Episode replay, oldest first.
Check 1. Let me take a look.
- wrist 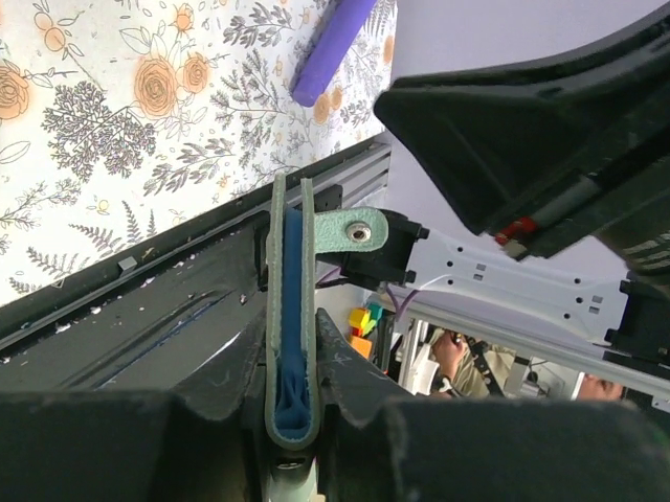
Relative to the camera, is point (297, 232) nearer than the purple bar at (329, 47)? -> yes
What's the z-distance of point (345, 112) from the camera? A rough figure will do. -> about 603 mm
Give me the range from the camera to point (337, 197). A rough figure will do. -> about 624 mm
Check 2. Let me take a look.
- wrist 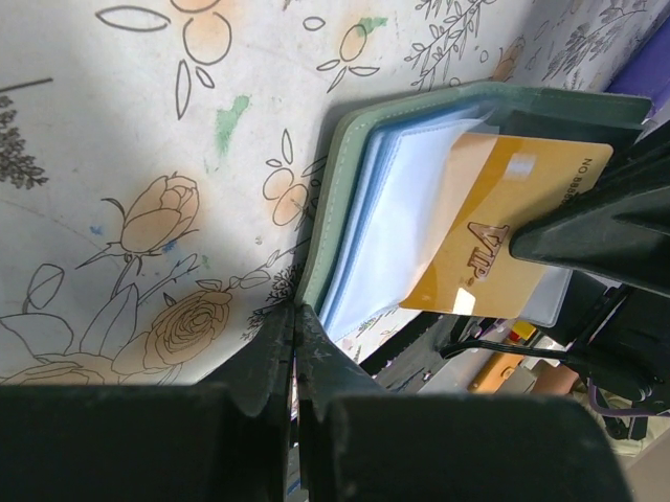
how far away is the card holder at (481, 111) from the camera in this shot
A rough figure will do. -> about 155 mm
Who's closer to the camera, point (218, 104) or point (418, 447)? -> point (418, 447)
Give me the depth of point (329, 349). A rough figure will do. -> about 100 mm
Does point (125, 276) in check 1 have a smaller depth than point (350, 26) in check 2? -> no
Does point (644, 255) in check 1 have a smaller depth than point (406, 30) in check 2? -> no
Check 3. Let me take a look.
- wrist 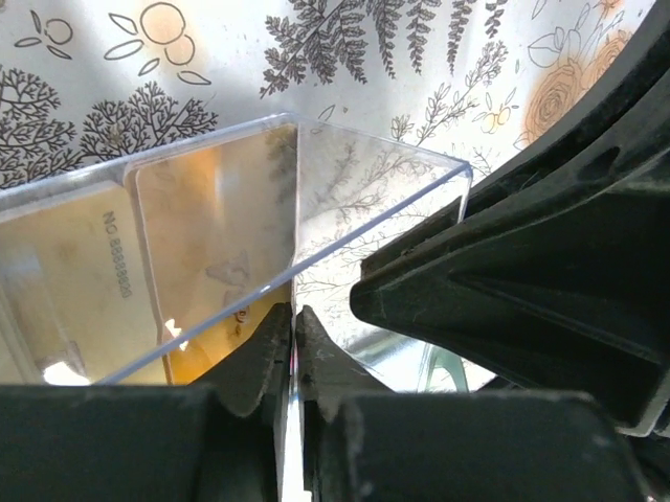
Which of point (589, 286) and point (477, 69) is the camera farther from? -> point (477, 69)
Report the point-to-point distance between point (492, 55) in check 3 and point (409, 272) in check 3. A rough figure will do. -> about 114 mm
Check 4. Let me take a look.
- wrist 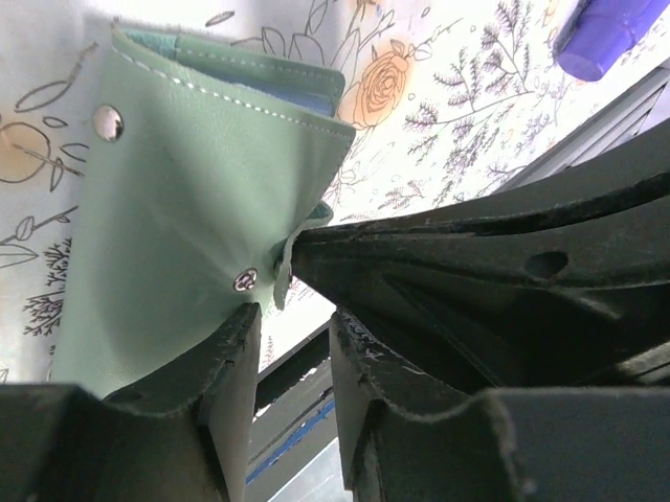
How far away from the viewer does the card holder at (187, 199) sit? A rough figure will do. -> about 99 mm
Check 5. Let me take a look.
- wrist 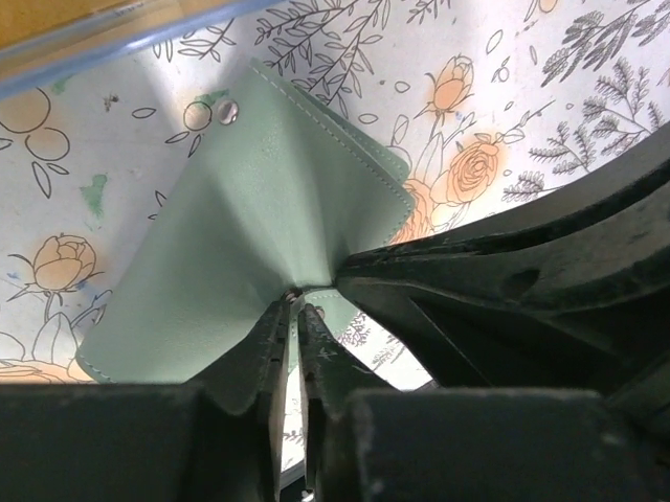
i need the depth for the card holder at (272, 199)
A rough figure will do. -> about 134 mm
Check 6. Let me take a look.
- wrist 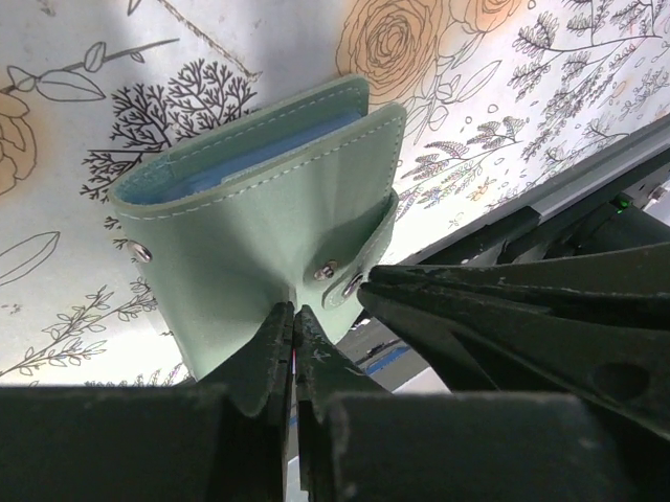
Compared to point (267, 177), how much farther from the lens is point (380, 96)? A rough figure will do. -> about 33 mm
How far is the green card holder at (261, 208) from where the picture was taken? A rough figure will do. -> about 107 mm
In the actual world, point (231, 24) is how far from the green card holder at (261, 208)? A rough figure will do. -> about 40 mm
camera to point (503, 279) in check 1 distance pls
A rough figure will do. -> about 452 mm
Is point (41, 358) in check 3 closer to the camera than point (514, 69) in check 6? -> yes
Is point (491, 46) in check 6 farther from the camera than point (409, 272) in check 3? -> yes
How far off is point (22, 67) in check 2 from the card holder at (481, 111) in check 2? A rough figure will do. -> about 135 mm
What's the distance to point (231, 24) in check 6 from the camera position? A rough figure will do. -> about 94 mm
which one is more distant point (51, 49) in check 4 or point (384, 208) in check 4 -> point (384, 208) in check 4
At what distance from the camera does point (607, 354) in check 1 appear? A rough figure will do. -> about 435 mm
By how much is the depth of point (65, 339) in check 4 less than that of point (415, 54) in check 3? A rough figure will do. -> 56 mm
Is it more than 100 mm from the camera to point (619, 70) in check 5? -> yes
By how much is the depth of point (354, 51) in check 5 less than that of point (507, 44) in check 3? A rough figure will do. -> 52 mm
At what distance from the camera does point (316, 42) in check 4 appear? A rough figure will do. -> about 125 mm
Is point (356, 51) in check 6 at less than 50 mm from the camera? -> no
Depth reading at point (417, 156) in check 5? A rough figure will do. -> about 170 mm
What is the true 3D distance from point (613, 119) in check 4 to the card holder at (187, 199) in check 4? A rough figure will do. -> about 449 mm
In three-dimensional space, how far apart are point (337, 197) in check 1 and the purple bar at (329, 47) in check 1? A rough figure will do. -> about 206 mm
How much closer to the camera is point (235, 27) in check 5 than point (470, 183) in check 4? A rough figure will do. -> 148 mm
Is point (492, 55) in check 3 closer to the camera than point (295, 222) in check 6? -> no
